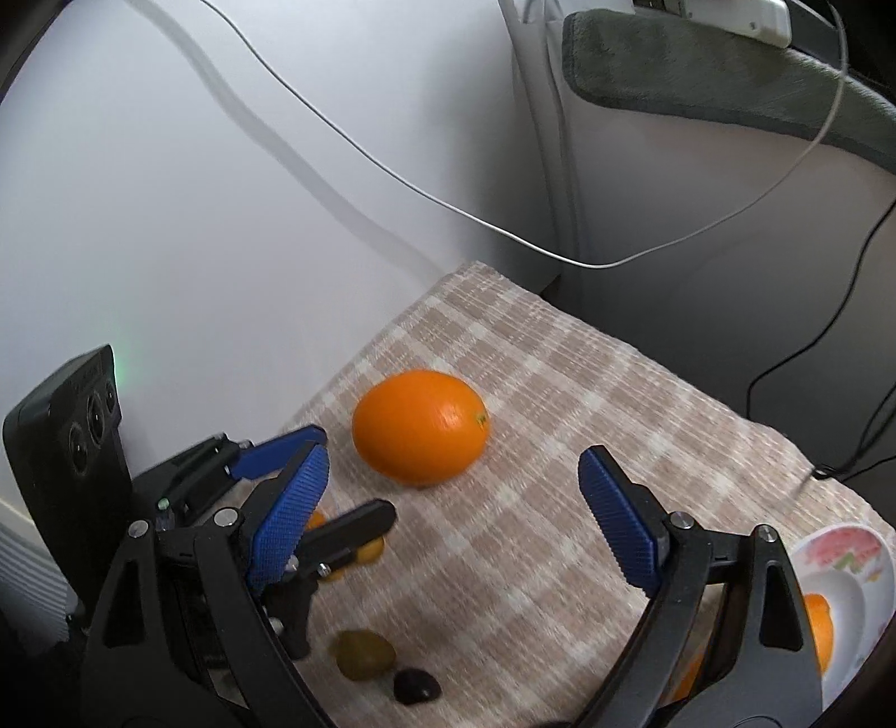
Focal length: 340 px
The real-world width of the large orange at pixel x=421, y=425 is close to 72 mm.
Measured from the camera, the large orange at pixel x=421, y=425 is 163 mm away.
